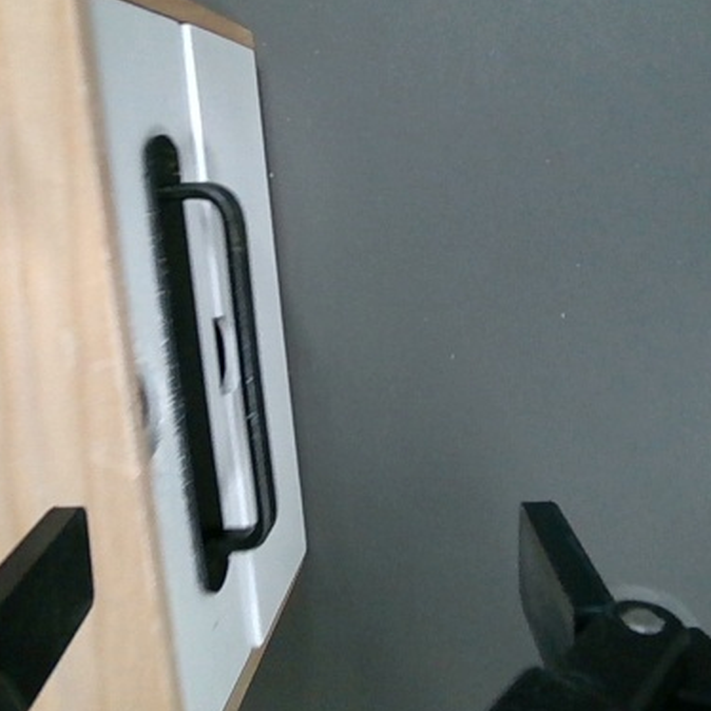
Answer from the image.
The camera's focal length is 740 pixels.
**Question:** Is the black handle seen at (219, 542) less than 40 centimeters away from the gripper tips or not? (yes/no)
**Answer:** yes

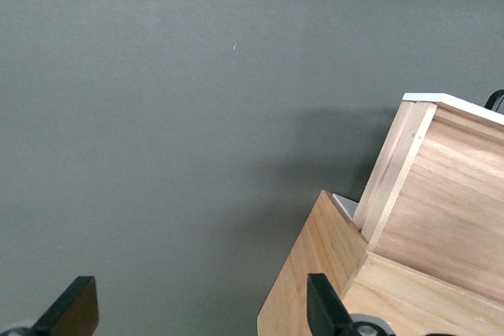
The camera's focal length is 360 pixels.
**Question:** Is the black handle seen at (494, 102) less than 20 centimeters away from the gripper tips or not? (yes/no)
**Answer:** no

